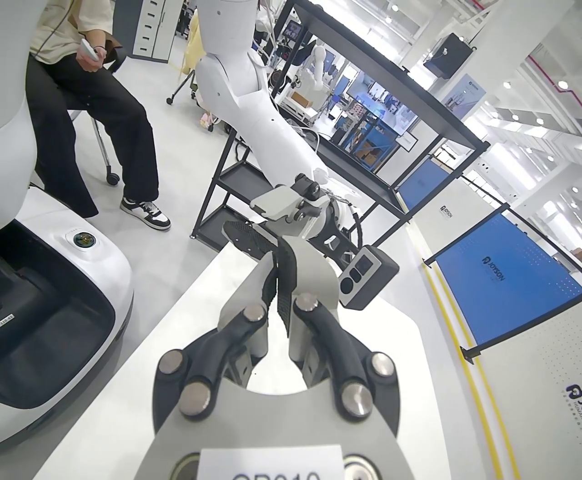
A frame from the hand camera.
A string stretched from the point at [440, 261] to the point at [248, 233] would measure 298 cm.
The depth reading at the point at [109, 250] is 54 cm.
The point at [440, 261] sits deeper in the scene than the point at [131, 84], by 81 cm.
